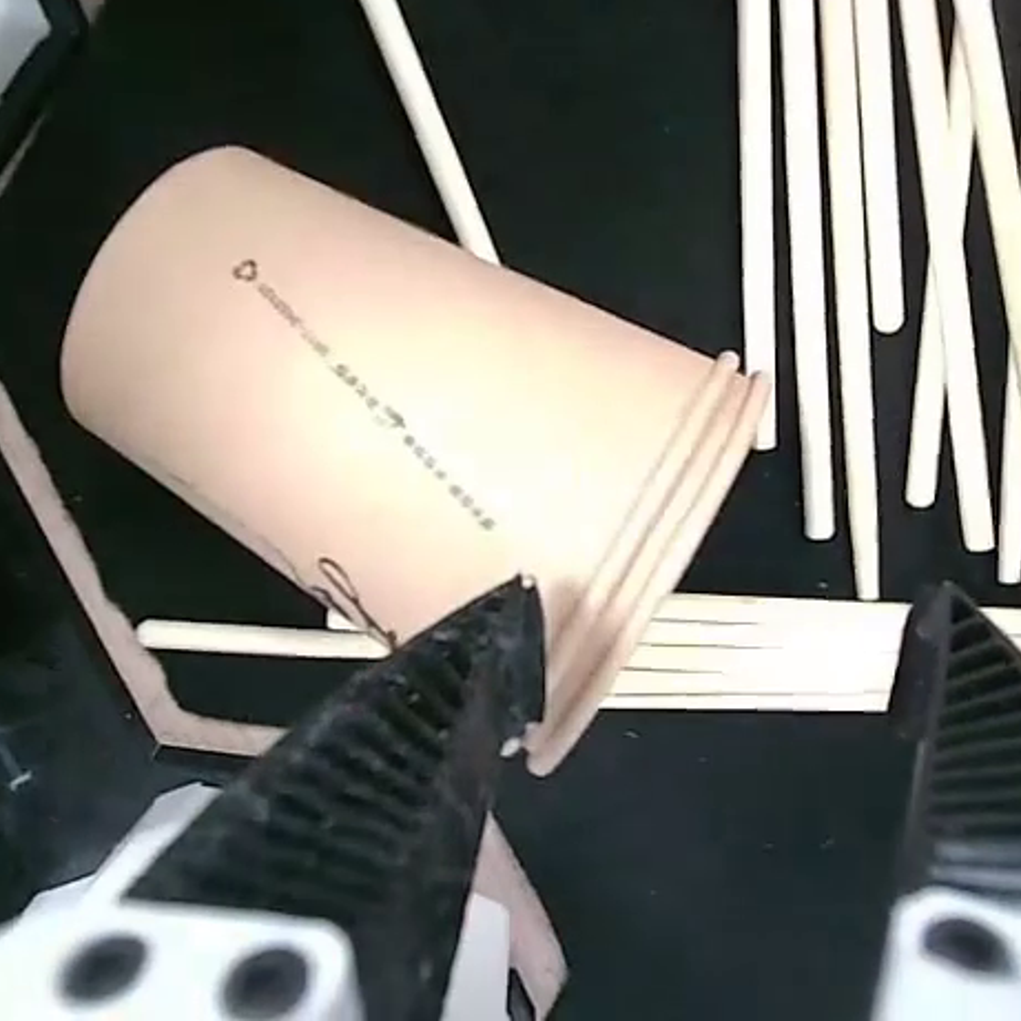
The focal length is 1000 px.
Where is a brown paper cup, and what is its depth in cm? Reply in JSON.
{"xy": [406, 421], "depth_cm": 14.9}
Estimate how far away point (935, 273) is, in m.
0.196
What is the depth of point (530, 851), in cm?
23.0
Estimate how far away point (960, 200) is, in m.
0.192
